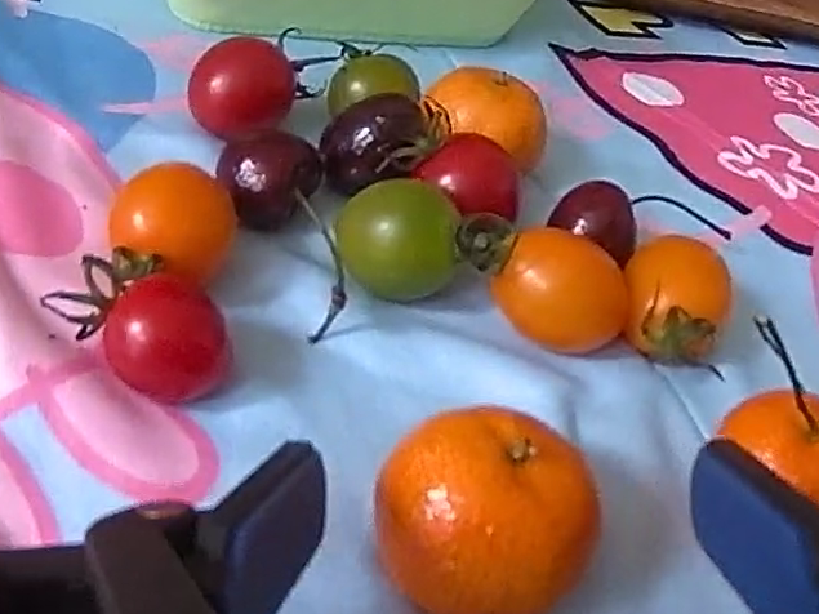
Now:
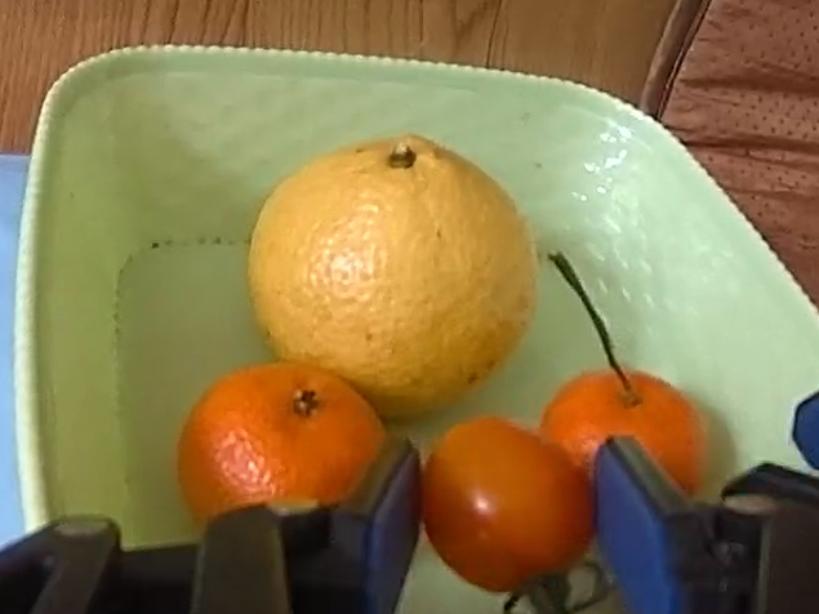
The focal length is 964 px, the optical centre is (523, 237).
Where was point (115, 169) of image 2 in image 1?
out of view
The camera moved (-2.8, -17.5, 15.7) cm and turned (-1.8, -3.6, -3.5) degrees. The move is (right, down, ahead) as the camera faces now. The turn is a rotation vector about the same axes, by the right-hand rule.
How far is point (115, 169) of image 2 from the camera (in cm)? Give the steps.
Same point in image 1: out of view, so can't triangulate
Estimated depth ≈ 21.9 cm
